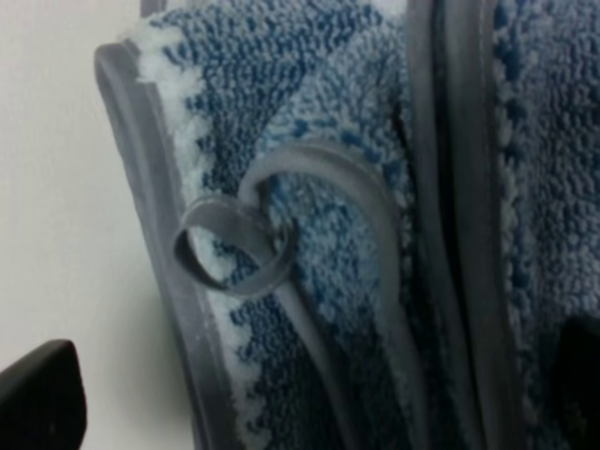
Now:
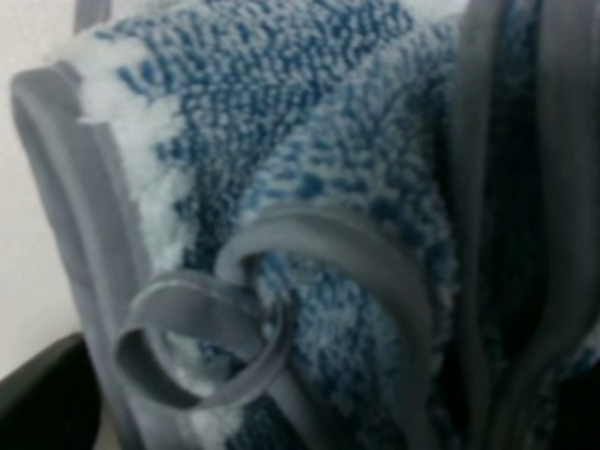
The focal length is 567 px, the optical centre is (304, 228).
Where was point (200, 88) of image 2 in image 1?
[216, 62]
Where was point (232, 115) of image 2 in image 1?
[239, 81]
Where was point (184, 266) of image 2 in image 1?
[203, 186]
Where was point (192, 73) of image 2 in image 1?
[212, 52]
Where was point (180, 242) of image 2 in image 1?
[201, 168]
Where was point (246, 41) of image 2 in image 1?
[252, 31]
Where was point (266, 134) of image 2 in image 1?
[264, 96]
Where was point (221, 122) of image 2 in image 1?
[231, 85]
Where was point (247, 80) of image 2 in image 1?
[250, 57]
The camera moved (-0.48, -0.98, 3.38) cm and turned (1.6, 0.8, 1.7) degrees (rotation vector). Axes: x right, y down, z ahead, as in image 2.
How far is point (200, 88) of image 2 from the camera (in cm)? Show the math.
Match in image 1: (216, 62)
Lens distortion: small
Corrected for the turn = (216, 62) rotated by (-1.6, -0.8, -1.7) degrees = (204, 81)
Disparity in y = 81 − 88 = -7 px, too small to triangulate
Depth by eye ≈ 7.5 cm
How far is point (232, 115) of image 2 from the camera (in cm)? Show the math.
Match in image 1: (239, 81)
Lens distortion: small
Corrected for the turn = (239, 81) rotated by (-1.6, -0.8, -1.7) degrees = (227, 100)
Disparity in y = 100 − 115 = -15 px
Pixels from centre = 100 − 228 = -128 px
Depth = (focal length × move down − pixels from centre × move ahead) / disparity = (567 × (-0.98) − (-128) × 3.38) / (-15) = (-555.66 − (-432.64)) / (-15) = -123.02 / (-15) = 8.2 cm
